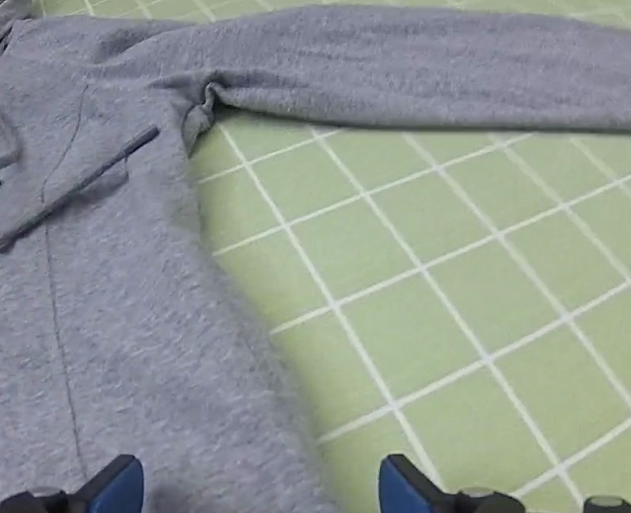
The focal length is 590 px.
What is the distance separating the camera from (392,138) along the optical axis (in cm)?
29.1

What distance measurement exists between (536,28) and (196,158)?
232 millimetres

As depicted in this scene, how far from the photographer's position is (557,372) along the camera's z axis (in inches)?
7.94

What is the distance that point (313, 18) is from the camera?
1.135 ft

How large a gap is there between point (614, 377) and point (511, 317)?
0.154 feet

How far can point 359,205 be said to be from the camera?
0.860 feet

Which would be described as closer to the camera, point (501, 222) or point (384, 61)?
point (501, 222)

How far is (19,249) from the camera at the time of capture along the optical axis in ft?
0.829

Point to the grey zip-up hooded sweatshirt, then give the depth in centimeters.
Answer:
(0,324), 22.8 centimeters

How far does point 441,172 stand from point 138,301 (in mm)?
149

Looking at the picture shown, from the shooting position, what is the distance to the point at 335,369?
211 millimetres

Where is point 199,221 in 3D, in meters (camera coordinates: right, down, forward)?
(-0.051, -0.016, 0.257)

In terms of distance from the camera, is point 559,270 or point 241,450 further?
point 559,270

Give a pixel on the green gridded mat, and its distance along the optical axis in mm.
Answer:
[570, 285], 226 mm

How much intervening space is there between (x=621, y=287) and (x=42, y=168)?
287 mm

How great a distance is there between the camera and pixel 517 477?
178mm

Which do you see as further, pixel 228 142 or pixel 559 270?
pixel 228 142

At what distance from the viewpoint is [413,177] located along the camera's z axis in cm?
27.2

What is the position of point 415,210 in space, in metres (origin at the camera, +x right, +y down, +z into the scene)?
(0.044, -0.021, 0.258)
